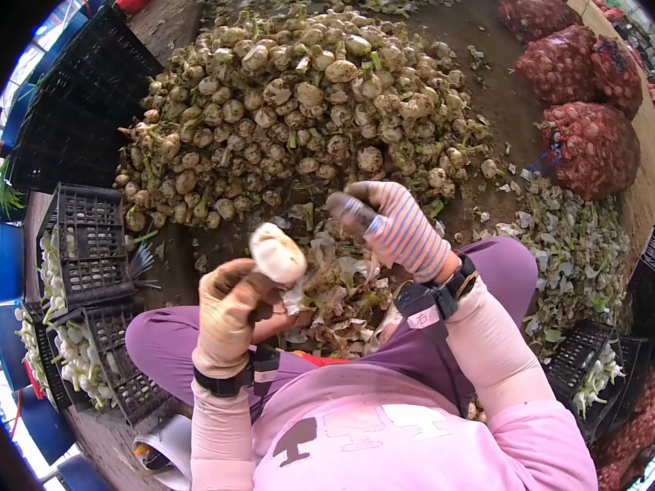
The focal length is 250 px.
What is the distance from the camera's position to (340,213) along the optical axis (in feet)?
0.743

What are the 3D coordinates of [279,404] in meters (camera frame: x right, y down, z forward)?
(-0.071, 0.218, 0.293)

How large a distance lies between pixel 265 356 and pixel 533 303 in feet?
2.693

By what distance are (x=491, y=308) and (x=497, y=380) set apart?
0.288 feet

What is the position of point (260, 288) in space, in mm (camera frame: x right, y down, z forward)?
(-59, 37, 213)

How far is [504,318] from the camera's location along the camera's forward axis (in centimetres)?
22.6

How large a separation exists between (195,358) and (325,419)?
15.3 cm

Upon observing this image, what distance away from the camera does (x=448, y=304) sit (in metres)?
0.215

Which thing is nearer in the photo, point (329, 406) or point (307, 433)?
point (307, 433)

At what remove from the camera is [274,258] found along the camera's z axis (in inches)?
8.10

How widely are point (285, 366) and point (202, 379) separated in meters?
0.206

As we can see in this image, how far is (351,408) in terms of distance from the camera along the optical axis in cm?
24.1

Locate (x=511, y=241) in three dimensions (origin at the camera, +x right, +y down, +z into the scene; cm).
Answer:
(23.8, -0.7, 26.5)

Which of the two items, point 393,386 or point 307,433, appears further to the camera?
point 393,386

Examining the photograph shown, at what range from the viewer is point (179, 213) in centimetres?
56.5

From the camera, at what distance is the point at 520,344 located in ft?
0.703

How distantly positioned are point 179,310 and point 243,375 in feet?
0.661

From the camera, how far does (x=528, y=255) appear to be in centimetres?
25.5

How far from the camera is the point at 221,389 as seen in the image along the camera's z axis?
0.223 metres

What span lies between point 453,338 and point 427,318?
6.6 centimetres
